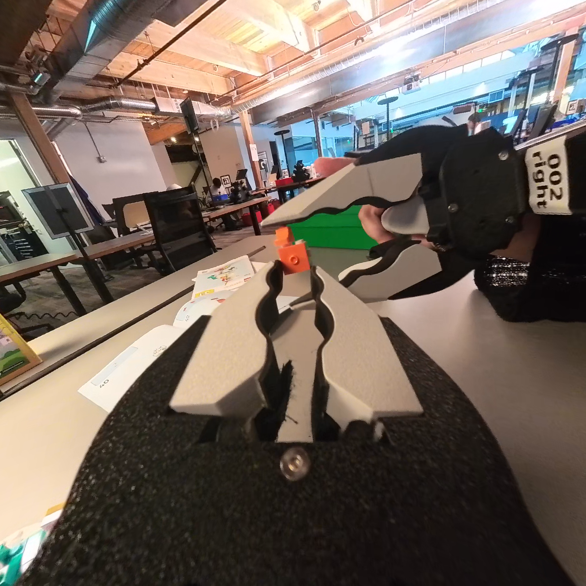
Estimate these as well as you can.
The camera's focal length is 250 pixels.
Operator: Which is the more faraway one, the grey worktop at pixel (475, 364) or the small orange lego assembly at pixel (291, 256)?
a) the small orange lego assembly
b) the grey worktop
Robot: b) the grey worktop
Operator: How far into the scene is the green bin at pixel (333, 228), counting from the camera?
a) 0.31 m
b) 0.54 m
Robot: b) 0.54 m
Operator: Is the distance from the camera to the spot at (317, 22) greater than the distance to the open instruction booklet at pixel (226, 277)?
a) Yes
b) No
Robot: a) Yes
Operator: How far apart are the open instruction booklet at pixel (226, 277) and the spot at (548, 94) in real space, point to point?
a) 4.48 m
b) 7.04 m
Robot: b) 7.04 m
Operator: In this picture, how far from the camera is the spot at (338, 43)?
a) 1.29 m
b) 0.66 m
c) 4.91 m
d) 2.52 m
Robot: c) 4.91 m
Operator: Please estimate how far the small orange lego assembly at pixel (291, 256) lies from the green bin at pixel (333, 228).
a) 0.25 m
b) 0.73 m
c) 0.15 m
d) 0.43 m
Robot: d) 0.43 m
